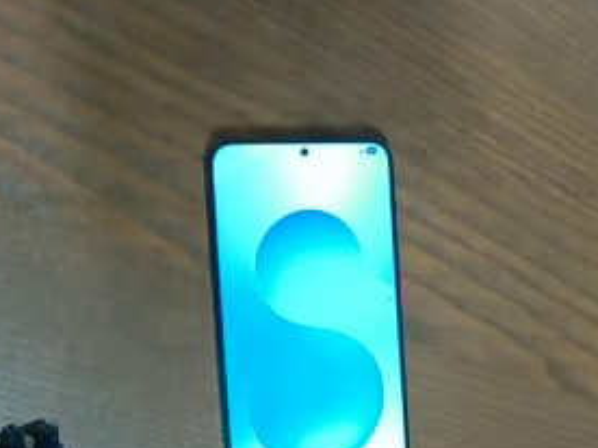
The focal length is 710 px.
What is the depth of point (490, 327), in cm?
32.1
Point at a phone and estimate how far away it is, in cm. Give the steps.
Pixel: (302, 208)
Opposite edges: (220, 345), (401, 334)
Size in the image = √((401 - 220)² + (345 - 334)²) = 181 px
Actual size ≈ 7.3 cm
Depth = focal length × actual size / size in the image = 710 × 7.3 / 181 = 28.6 cm
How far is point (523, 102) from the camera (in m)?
0.329
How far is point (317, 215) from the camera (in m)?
0.276
